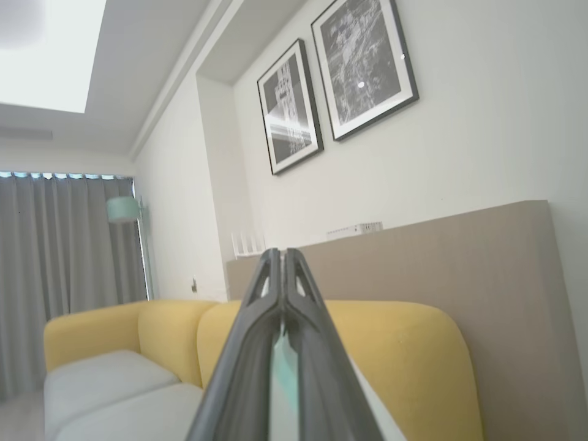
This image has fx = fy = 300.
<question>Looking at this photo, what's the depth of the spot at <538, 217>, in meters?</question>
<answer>About 0.753 meters.</answer>
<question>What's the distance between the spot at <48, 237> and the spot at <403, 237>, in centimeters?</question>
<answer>About 326.0 centimeters.</answer>
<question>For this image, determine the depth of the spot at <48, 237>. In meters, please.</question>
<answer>About 2.739 meters.</answer>
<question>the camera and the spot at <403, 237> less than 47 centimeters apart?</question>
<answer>Nope.</answer>
